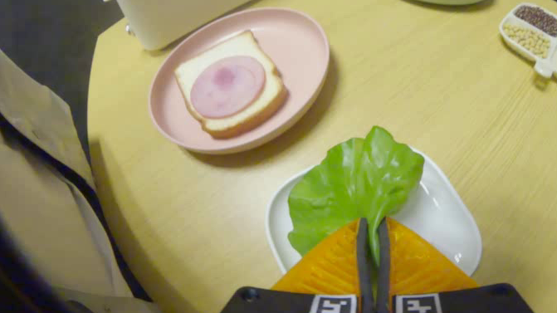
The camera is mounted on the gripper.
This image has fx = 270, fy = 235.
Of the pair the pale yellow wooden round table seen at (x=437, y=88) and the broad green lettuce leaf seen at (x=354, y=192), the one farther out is the pale yellow wooden round table.
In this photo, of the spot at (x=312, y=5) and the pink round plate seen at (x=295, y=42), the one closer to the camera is the pink round plate seen at (x=295, y=42).
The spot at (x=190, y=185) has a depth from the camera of 26.5 cm.
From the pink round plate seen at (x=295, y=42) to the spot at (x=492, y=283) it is 34.1 cm.
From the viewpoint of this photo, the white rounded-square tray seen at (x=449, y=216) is 17.4 cm away.
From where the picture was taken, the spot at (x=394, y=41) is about 27.2 cm away.
